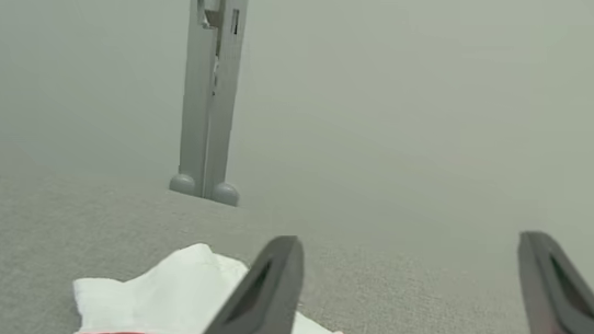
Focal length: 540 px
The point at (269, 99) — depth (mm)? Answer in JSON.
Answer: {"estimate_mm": 821}
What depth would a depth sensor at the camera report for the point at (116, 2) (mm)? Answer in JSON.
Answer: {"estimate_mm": 820}
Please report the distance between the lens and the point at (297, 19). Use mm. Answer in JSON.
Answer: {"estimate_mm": 774}
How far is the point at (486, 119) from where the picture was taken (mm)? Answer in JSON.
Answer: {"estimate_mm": 763}
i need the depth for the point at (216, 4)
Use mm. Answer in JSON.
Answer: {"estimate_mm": 791}
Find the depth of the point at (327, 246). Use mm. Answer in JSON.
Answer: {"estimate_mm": 471}
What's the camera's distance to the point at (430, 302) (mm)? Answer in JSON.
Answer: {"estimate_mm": 412}
